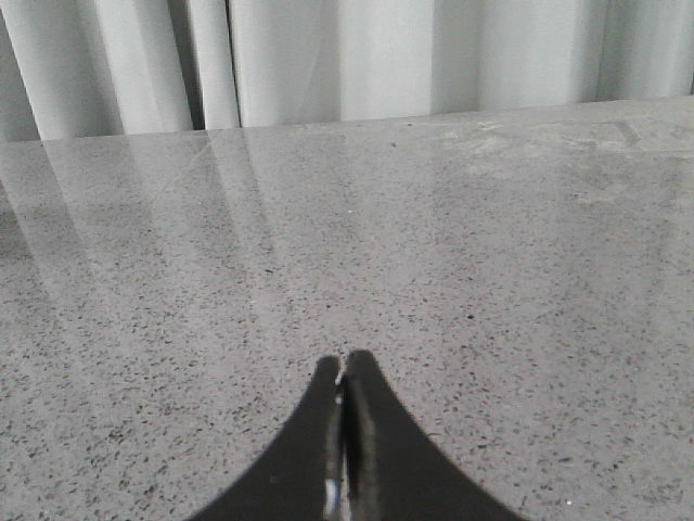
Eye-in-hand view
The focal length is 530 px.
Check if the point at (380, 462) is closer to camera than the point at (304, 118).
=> yes
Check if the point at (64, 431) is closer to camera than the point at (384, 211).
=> yes
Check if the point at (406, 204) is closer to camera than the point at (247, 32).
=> yes
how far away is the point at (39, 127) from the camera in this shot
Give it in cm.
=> 66.8
